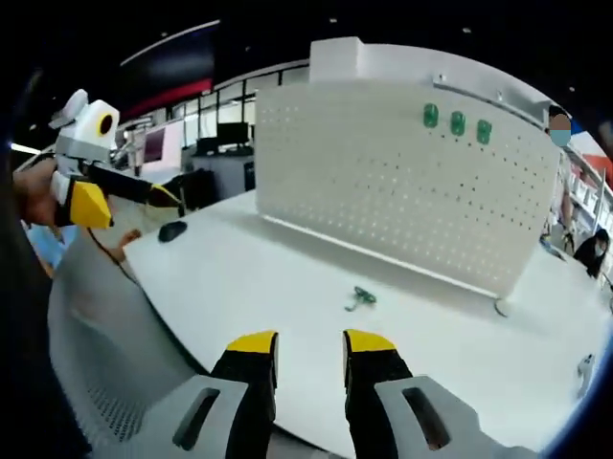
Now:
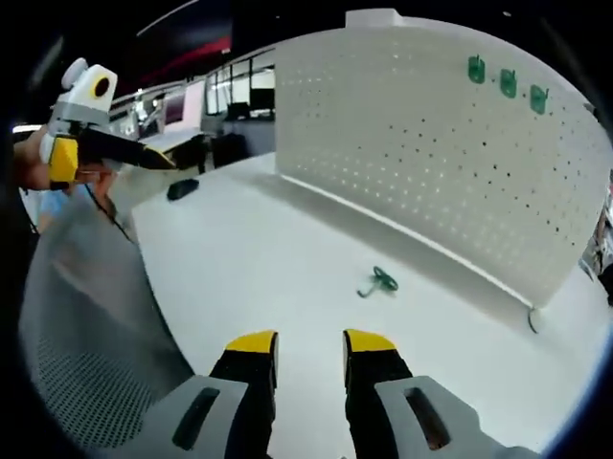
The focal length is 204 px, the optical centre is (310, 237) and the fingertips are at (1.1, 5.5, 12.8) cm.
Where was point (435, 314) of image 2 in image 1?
[410, 317]
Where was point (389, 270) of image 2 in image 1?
[367, 288]
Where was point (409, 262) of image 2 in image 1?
[384, 280]
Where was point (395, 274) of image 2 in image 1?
[373, 291]
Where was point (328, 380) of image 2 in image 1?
[322, 384]
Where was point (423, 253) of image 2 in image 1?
[394, 272]
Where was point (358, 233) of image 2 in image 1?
[337, 262]
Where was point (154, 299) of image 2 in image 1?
[169, 330]
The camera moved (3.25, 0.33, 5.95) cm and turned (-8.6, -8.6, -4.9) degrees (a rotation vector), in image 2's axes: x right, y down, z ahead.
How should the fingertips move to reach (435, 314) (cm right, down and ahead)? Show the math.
Same point in image 1: (410, 317)
Lens distortion: too large to triangulate
Depth by eye ≈ 21.4 cm
Right of the camera ≈ 16.2 cm
Down from the camera ≈ 10.0 cm
Offset = (right, down, depth) - fingertips = (16.2, 10.0, 21.4) - (1.1, 5.5, 12.8) = (15.1, 4.5, 8.6) cm
Between the fingers? no
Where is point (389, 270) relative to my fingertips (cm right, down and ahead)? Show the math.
Same point in image 1: (367, 288)
Lens distortion: small
With the camera's turn undone = (367, 288) rotated by (8.6, 8.6, 4.9) degrees = (396, 264)
Parallax in x = 396 - 389 = 7 px, too small to triangulate
Depth by eye ≈ 27.6 cm
Right of the camera ≈ 11.4 cm
Down from the camera ≈ 4.8 cm
Offset = (right, down, depth) - fingertips = (11.4, 4.8, 27.6) - (1.1, 5.5, 12.8) = (10.3, -0.7, 14.8) cm
Between the fingers? no
